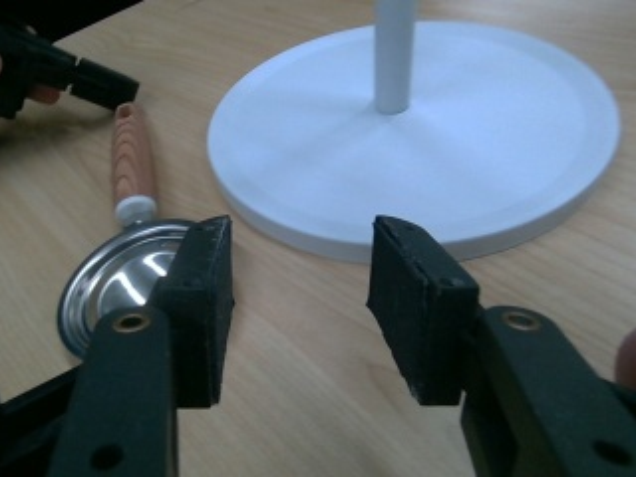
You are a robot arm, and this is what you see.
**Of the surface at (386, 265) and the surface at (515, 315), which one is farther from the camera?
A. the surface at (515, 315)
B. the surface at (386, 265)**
B.

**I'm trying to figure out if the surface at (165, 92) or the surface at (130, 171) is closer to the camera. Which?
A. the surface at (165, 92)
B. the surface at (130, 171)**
B.

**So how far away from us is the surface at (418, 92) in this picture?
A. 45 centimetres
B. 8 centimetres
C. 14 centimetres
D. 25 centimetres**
D.

